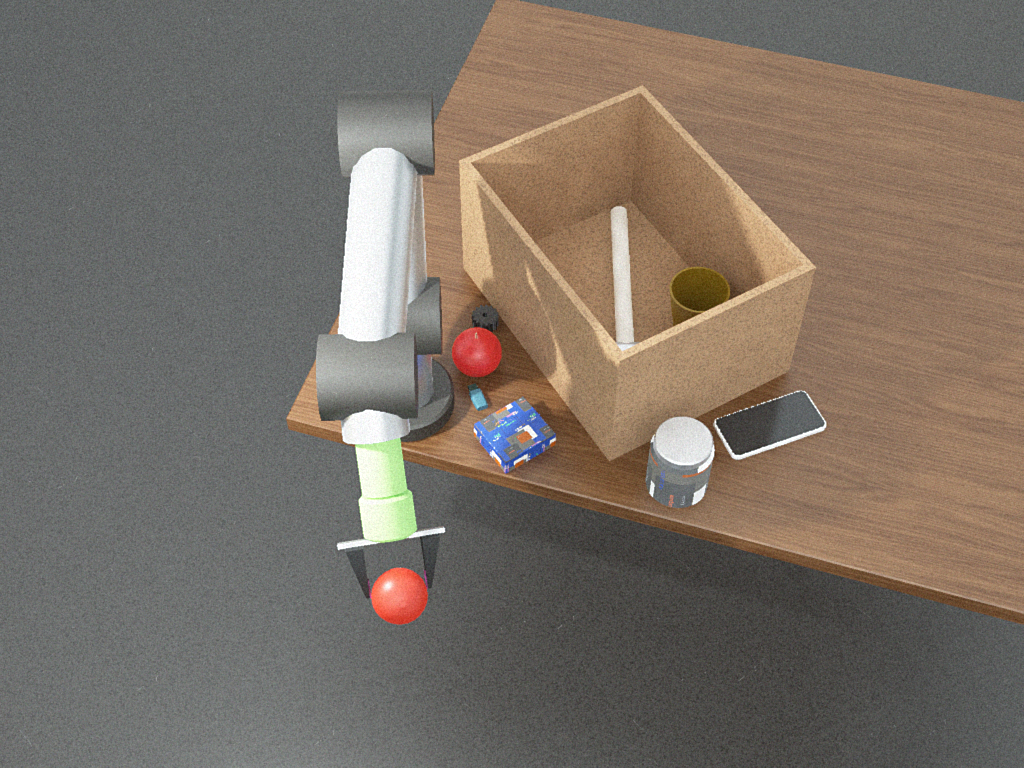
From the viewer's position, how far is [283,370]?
2795mm

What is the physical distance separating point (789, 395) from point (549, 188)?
0.457 metres

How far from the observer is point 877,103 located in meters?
2.322

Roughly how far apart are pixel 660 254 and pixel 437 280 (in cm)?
46.5

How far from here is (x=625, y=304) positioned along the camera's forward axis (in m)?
2.028

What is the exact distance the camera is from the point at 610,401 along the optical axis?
1806 millimetres

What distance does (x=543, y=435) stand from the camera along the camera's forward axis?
74.47 inches

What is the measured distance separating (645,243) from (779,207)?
0.737 feet

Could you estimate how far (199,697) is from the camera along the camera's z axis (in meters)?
2.382

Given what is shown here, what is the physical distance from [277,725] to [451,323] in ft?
2.572

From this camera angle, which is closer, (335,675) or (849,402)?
(849,402)

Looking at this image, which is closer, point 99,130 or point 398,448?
point 398,448

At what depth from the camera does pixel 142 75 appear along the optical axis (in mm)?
3312

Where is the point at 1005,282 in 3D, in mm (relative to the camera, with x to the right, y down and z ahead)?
(728, -150, 2091)

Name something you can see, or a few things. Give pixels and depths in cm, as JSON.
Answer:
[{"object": "phone", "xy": [769, 424], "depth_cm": 192.7}, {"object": "gear", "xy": [485, 318], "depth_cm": 202.3}]

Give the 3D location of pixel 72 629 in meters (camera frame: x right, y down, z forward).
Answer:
(-0.762, 0.426, 2.457)

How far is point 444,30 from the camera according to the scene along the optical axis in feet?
11.187

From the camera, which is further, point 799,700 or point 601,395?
point 799,700
